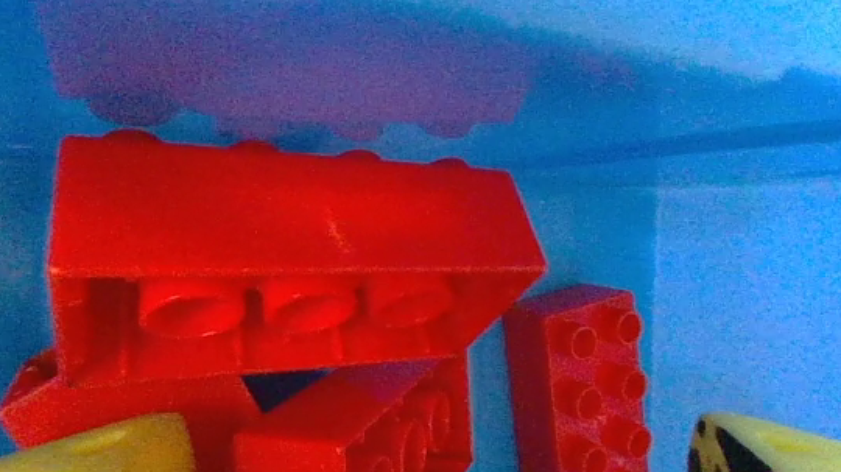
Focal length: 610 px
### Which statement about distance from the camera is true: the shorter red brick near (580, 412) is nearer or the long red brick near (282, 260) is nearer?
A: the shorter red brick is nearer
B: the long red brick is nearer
B

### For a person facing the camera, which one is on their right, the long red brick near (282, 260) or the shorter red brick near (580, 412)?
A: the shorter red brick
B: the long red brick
B

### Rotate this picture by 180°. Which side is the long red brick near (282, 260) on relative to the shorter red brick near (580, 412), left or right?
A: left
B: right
B

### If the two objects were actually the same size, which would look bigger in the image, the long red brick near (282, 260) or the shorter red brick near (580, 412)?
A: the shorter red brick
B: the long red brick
B

